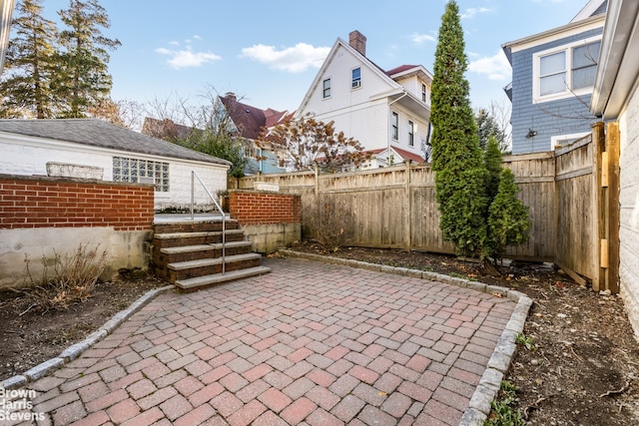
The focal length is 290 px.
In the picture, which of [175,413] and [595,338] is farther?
[595,338]

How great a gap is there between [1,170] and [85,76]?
1264cm

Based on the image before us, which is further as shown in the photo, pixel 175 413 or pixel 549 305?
pixel 549 305

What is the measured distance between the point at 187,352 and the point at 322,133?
10900 millimetres

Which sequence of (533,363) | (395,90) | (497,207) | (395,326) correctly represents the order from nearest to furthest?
(533,363)
(395,326)
(497,207)
(395,90)

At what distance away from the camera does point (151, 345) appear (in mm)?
2537

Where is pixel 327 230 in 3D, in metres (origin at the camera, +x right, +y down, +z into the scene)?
(0.19, 0.41, 6.59)

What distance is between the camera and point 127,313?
3.14m

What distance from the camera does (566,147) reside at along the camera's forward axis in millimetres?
4609

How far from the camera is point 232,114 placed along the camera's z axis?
63.8 ft

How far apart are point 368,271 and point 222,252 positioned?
8.58ft

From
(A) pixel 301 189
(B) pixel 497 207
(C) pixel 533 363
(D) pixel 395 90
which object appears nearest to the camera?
(C) pixel 533 363

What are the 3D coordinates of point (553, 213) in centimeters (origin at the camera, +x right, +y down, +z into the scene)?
(400, 2, 491)

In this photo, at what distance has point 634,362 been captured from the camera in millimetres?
2186

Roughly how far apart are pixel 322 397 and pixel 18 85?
892 inches

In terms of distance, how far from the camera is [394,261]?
5590 millimetres

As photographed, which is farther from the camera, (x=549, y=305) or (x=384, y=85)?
(x=384, y=85)

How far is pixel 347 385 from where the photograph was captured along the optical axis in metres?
1.99

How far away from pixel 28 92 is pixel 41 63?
1.82 metres

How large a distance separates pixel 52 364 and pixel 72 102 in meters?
20.0

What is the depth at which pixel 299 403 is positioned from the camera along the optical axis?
1803mm

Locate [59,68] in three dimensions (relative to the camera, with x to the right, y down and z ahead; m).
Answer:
(-14.60, -8.13, 16.11)

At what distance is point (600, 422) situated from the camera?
5.31 ft
